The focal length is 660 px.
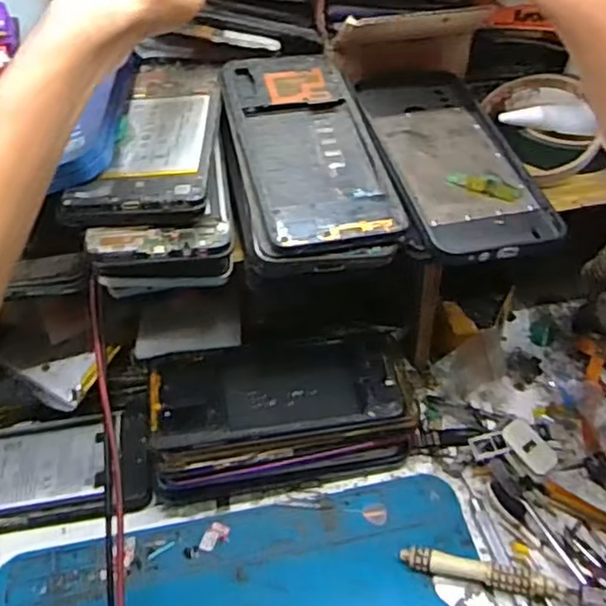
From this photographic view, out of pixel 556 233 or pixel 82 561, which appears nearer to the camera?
pixel 556 233

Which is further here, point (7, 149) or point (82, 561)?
point (82, 561)

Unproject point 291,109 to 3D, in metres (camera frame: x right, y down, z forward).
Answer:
(-0.007, -0.116, 0.395)

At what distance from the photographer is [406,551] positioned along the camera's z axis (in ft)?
1.33

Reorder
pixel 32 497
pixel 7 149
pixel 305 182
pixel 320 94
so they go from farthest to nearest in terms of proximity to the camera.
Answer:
pixel 32 497 > pixel 320 94 > pixel 305 182 > pixel 7 149

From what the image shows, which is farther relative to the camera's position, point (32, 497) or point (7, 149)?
point (32, 497)

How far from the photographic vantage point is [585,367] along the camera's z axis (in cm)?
50.2

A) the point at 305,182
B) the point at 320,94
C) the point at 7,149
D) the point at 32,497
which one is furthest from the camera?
the point at 32,497

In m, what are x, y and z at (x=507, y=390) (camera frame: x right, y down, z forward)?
(0.153, 0.066, 0.494)

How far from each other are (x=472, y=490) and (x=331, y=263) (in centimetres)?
20.2

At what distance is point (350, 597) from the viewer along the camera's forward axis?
15.80 inches

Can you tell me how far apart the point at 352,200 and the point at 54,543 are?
29.8 cm

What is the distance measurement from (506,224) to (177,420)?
0.22m

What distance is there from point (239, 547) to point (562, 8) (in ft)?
1.15

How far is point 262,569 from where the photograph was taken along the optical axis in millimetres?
413

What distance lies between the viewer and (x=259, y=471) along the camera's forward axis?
0.41 metres

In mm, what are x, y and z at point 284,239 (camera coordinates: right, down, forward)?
(-9, -31, 327)

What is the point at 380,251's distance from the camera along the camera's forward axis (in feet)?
1.12

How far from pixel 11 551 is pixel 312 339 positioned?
0.785 feet

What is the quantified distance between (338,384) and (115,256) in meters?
0.17

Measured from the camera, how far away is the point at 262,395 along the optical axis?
42.0 cm

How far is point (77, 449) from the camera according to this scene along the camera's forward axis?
1.510 ft

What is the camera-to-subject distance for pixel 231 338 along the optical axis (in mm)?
459
